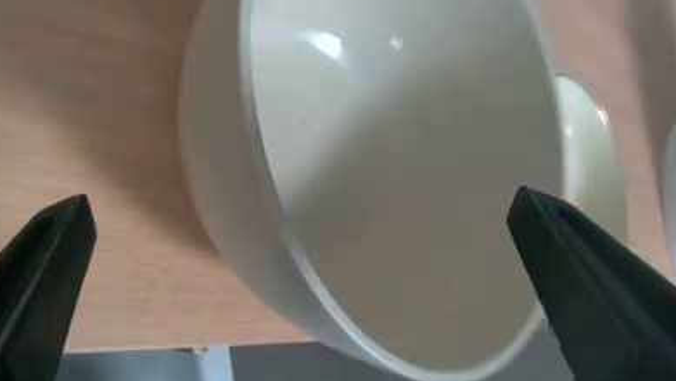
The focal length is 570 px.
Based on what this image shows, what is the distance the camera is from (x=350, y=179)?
0.225m

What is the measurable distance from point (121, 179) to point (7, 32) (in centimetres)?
4.9

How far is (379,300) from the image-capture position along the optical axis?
19.9 centimetres

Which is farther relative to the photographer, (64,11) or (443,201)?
(443,201)

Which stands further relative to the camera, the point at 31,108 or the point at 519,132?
the point at 519,132

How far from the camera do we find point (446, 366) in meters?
0.160

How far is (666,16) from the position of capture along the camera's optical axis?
2.182 feet

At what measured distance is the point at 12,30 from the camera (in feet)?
0.476

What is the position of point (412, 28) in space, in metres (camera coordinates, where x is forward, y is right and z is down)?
(0.218, 0.026, -0.059)

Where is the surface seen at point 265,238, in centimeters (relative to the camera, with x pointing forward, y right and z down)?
(12.8, -1.7, 1.1)

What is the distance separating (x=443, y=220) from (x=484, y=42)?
0.217 ft

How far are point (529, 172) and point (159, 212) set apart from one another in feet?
0.435

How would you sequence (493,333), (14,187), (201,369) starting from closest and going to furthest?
(14,187)
(493,333)
(201,369)

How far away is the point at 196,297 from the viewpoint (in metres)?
0.174

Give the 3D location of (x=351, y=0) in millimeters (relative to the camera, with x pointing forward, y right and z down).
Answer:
(205, 4, -66)

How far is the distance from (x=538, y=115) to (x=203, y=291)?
0.135 meters

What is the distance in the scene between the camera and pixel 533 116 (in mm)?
218

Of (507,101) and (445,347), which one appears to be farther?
(507,101)

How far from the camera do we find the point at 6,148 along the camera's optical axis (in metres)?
0.138

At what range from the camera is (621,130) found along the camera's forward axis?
0.513 m

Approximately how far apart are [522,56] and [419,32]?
3.8 centimetres

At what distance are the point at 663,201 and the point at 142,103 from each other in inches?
19.70

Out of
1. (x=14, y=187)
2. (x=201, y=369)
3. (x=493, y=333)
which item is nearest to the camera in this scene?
(x=14, y=187)
